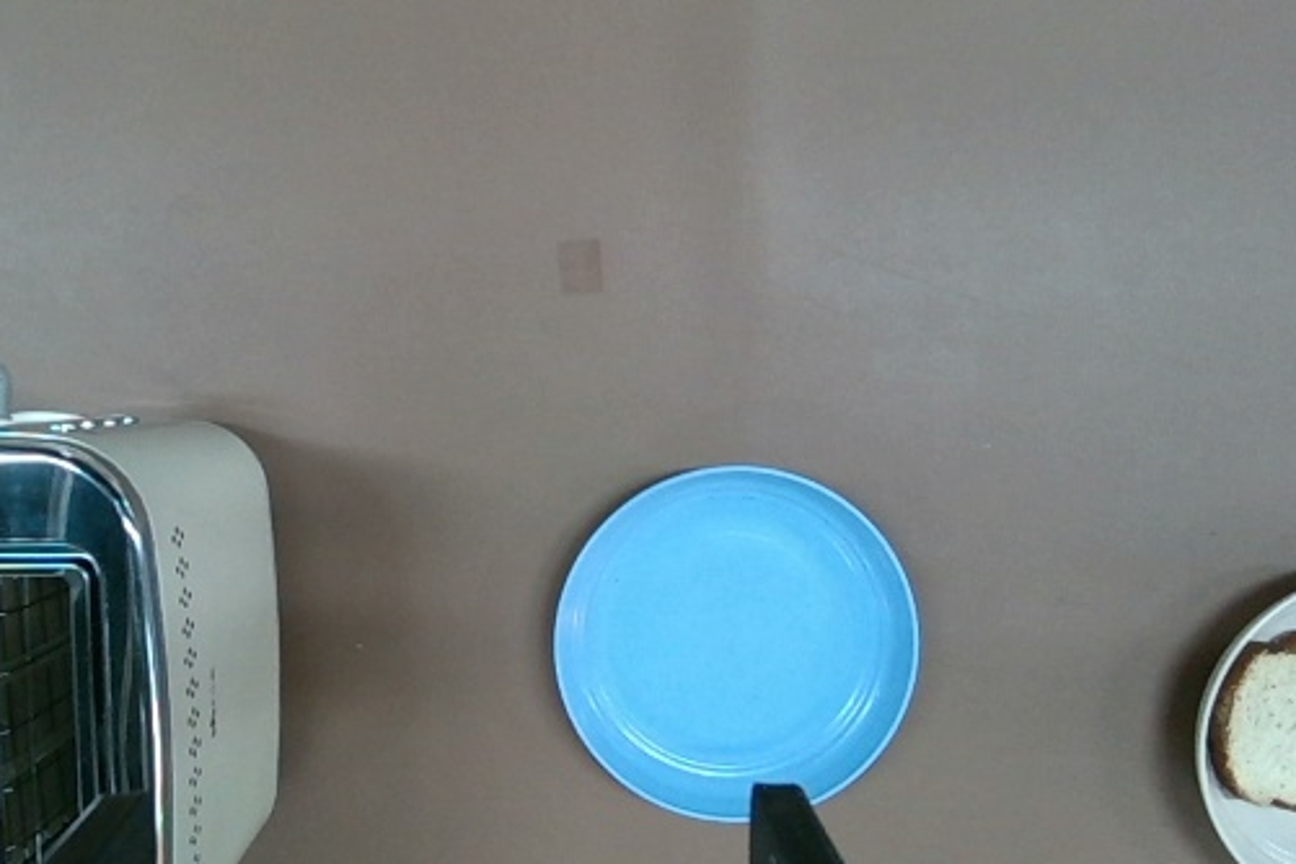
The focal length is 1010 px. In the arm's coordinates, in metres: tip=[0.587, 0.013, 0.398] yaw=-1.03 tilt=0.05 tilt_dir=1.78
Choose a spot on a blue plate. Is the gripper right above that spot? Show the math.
Blue plate: at (735, 637)
Spot straight below the gripper: (542, 485)
Offset right in the picture ≈ 0.109 m
Offset up in the picture ≈ -0.087 m
Picture right, in the arm's axes = (cos(yaw), sin(yaw)) = (cos(-1.03), sin(-1.03)) = (0.515, -0.857)
Picture up, in the arm's axes = (-sin(yaw), cos(yaw)) = (0.857, 0.515)
Move = offset right * picture right + offset up * picture up = 0.109 * (0.515, -0.857) + (-0.087) * (0.857, 0.515) = (-0.018, -0.138) m
Goal = tip + move = (0.587, 0.013) + (-0.018, -0.138) = (0.569, -0.125) m
Length of the move = sqrt((-0.018)^2 + (-0.138)^2) = 0.139 m
Lined up (within 0.02 m)? 0.139 >= 0.02, so no
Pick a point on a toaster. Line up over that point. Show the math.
Toaster: at (192, 653)
Spot straight below the gripper: (542, 485)
Offset right in the picture ≈ -0.149 m
Offset up in the picture ≈ -0.053 m
Picture right, in the arm's axes = (cos(yaw), sin(yaw)) = (cos(-1.03), sin(-1.03)) = (0.515, -0.857)
Picture up, in the arm's axes = (-sin(yaw), cos(yaw)) = (0.857, 0.515)
Move = offset right * picture right + offset up * picture up = -0.149 * (0.515, -0.857) + (-0.053) * (0.857, 0.515) = (-0.122, 0.100) m
Goal = tip + move = (0.587, 0.013) + (-0.122, 0.100) = (0.465, 0.113) m
Length of the move = sqrt((-0.122)^2 + 0.100^2) = 0.158 m
Lined up before moving (within 0.02 m)? 0.158 >= 0.02, so no
